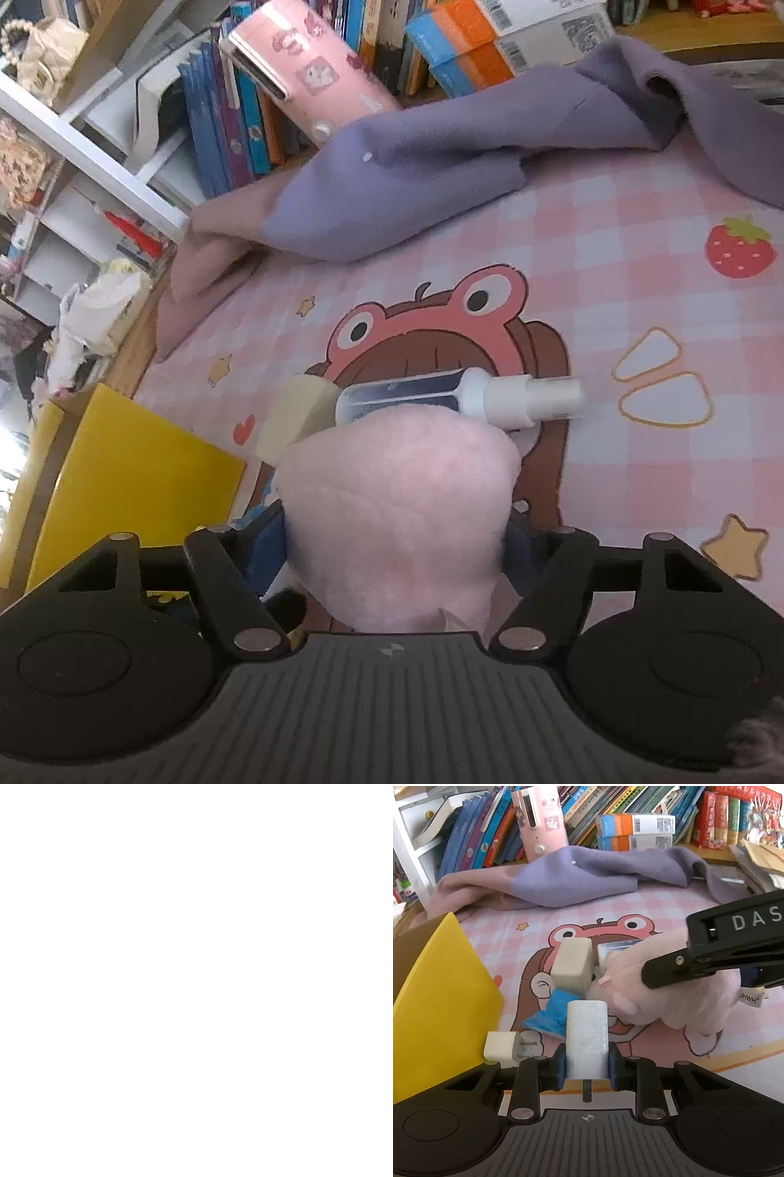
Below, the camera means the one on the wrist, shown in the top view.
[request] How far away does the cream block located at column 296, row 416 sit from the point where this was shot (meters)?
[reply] 0.227
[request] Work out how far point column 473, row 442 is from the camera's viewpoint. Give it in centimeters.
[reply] 11.8
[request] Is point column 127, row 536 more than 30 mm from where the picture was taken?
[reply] Yes.
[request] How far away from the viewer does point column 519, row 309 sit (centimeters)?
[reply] 22.6
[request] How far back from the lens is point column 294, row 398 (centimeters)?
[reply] 23.4
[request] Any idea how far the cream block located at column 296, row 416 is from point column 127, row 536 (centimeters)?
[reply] 14.8
